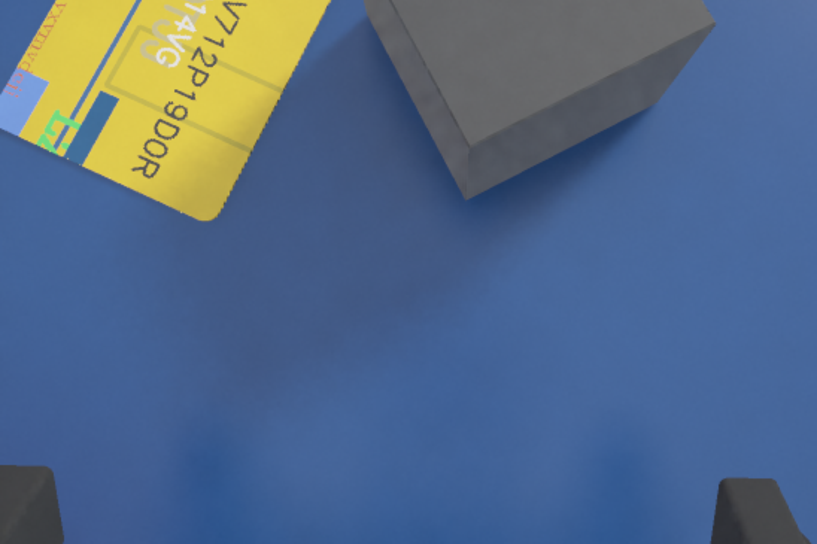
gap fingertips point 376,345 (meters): 0.05
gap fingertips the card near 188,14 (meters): 0.12
